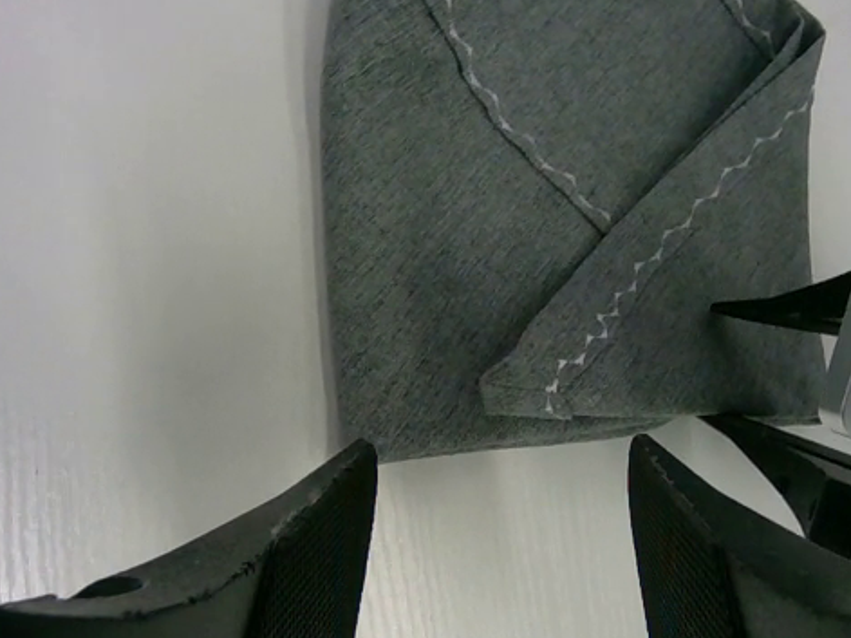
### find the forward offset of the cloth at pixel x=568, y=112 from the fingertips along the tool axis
18.9 centimetres

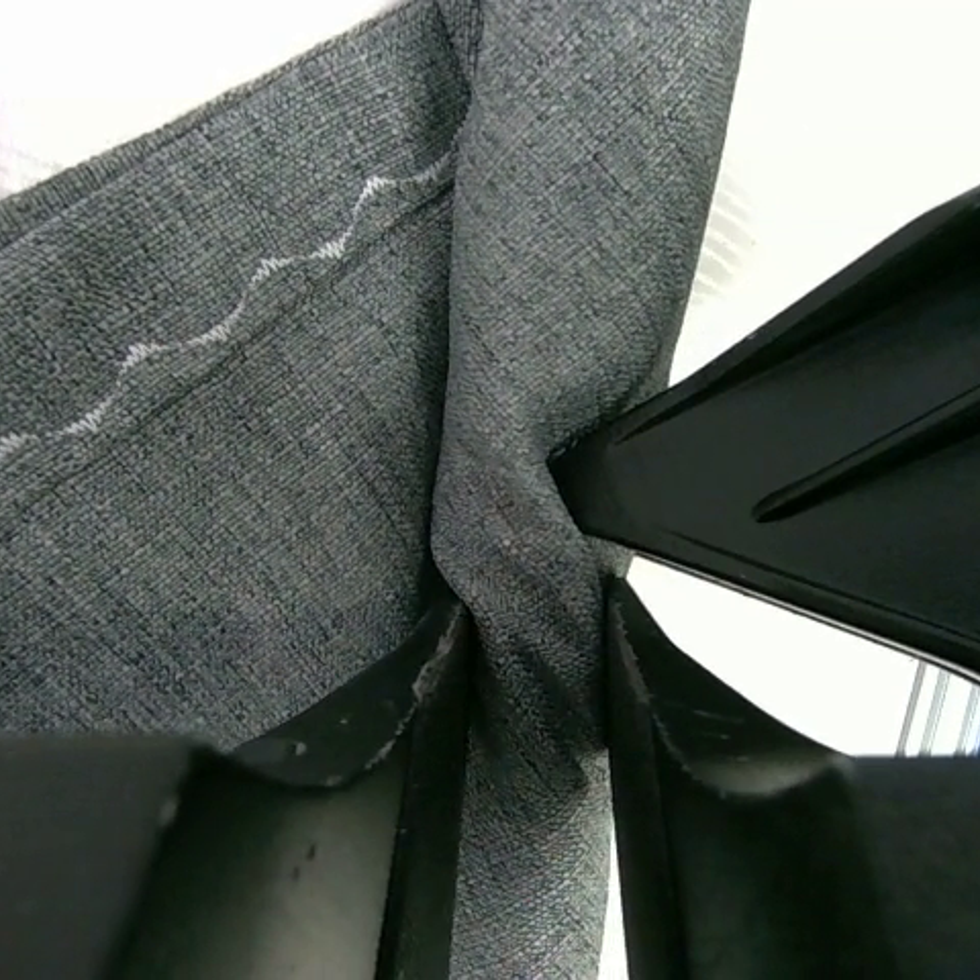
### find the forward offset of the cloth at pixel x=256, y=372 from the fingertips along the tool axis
0.9 centimetres

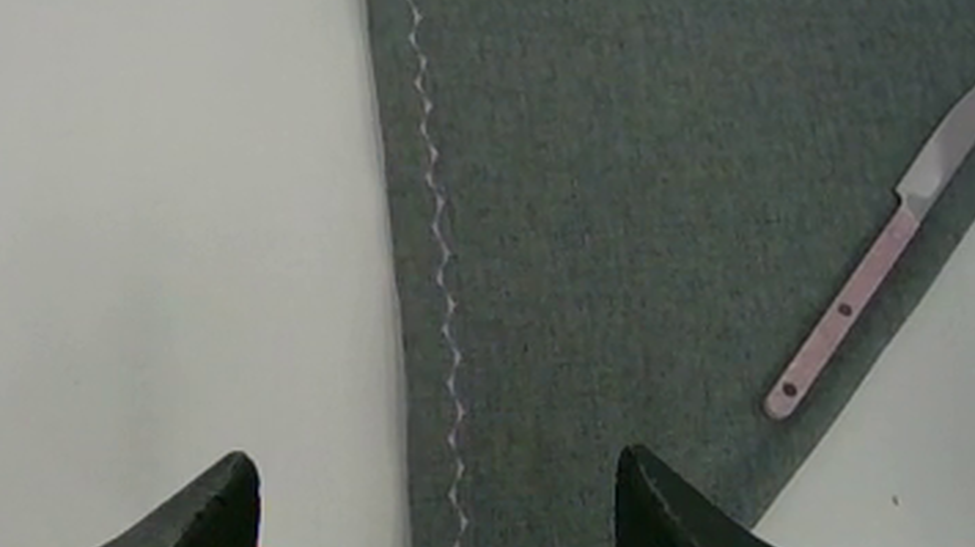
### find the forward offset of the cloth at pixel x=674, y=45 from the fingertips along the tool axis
33.9 centimetres

